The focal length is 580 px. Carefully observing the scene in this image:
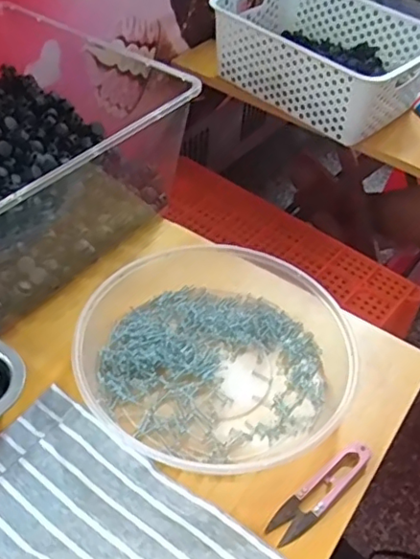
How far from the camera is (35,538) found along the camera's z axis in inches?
15.33

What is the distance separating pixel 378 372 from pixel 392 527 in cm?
56.7

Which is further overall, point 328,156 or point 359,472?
point 328,156

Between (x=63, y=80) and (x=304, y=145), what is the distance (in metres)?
0.724

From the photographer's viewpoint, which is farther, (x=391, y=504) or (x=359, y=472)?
(x=391, y=504)

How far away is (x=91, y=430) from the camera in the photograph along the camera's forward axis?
444 millimetres

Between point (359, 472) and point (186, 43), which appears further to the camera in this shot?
point (186, 43)

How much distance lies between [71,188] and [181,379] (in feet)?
0.750

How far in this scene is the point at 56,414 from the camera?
0.452 m

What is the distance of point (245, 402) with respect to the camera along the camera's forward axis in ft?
1.544

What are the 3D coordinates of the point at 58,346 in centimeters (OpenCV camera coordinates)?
(-13.2, 5.9, 50.3)

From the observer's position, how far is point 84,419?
17.68 inches

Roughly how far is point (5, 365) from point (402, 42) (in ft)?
2.461

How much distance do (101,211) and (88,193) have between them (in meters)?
0.021

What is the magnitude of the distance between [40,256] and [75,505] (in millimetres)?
236

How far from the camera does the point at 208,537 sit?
0.397 metres

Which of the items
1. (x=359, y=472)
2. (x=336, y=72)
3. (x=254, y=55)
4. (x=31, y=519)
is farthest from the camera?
(x=254, y=55)

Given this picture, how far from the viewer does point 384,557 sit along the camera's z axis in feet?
2.989

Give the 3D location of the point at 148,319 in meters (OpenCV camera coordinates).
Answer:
(-0.056, 0.036, 0.522)

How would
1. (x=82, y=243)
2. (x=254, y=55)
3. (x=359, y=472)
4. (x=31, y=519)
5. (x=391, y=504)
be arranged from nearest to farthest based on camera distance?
1. (x=31, y=519)
2. (x=359, y=472)
3. (x=82, y=243)
4. (x=254, y=55)
5. (x=391, y=504)

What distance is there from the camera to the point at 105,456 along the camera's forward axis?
1.414 ft

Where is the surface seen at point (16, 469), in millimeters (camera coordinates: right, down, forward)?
(-143, 141, 421)

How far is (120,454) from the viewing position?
1.400 ft
